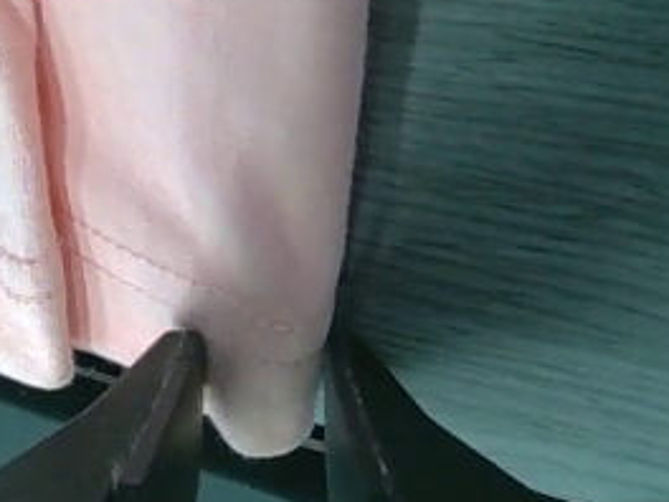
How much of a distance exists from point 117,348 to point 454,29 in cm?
7.4

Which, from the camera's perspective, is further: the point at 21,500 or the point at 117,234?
the point at 117,234

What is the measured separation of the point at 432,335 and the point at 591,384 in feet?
0.07

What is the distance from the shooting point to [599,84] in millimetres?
112

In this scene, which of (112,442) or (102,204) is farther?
(102,204)

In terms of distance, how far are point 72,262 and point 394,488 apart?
0.08 m

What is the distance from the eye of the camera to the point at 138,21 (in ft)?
0.41

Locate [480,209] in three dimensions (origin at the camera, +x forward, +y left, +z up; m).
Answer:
(0.127, -0.018, 0.005)

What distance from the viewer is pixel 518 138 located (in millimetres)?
120

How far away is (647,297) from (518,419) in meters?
0.03

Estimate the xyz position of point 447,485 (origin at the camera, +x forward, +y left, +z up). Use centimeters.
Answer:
(9.0, -1.0, -2.1)

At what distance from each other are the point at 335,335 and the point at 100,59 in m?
0.05

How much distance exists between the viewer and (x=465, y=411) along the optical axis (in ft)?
0.48

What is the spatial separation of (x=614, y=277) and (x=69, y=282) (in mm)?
80

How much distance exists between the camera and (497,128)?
0.394 ft

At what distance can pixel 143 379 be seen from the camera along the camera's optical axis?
0.397ft

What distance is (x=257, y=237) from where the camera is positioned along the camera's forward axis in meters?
0.13

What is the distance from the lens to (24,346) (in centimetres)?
15.3

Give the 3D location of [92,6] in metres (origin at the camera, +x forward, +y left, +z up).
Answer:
(0.127, 0.031, 0.032)

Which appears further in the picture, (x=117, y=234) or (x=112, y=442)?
(x=117, y=234)

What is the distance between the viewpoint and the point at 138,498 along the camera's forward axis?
0.09 meters
